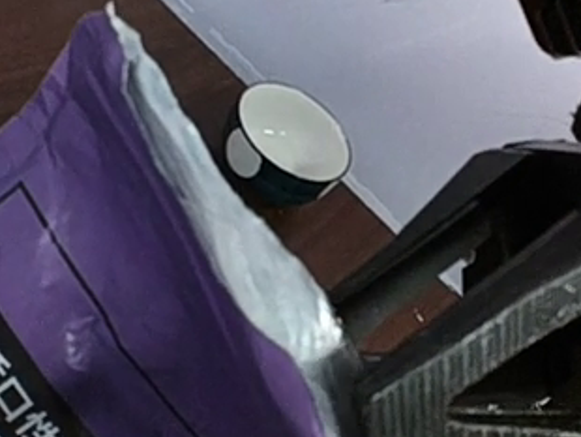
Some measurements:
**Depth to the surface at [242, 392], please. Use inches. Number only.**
4.1

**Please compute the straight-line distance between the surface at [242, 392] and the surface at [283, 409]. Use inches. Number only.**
0.4

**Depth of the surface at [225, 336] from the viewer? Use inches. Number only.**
4.1

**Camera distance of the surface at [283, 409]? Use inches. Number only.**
3.8

